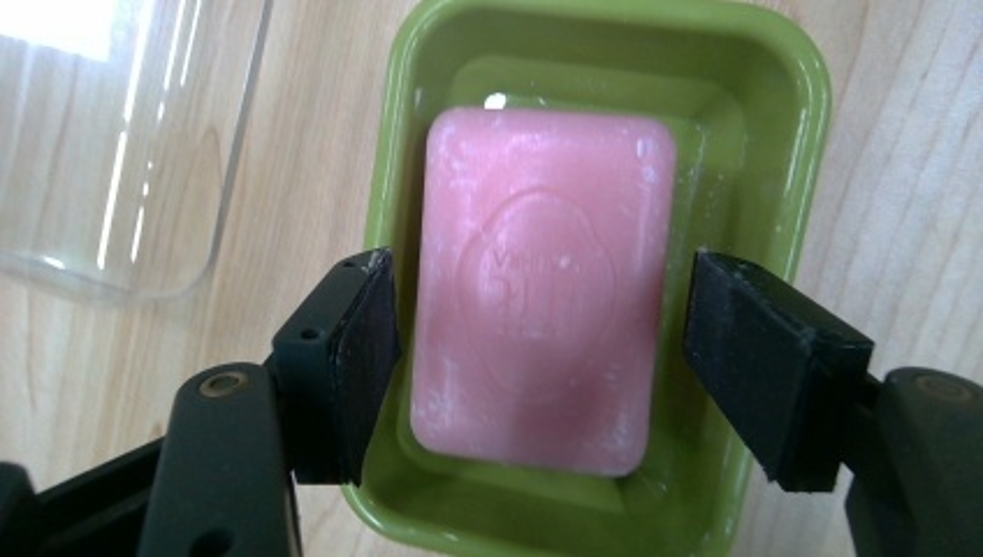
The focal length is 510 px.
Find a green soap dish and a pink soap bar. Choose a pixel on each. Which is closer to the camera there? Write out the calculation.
Green soap dish: at (701, 63), depth: about 11.0 cm
Pink soap bar: at (548, 191), depth: about 8.6 cm
Compare the depths: 8.6 < 11.0
Closer to the camera: pink soap bar
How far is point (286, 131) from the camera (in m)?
0.15
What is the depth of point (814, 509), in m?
0.14
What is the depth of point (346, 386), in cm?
7.2
